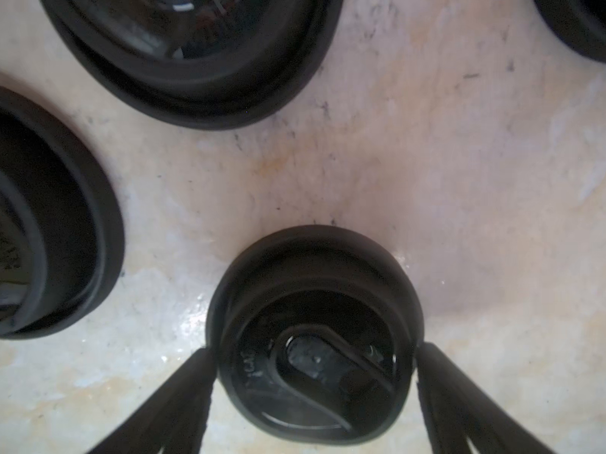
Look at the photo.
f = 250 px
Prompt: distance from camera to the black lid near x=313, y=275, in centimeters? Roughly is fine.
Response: about 8 centimeters

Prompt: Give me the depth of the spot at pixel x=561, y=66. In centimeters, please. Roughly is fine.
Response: about 8 centimeters

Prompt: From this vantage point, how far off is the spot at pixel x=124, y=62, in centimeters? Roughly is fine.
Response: about 7 centimeters

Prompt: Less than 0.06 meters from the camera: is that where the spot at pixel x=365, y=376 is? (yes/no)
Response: no

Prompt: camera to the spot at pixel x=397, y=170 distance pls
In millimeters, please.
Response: about 95 millimeters

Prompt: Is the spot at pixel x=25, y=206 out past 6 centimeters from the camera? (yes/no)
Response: yes

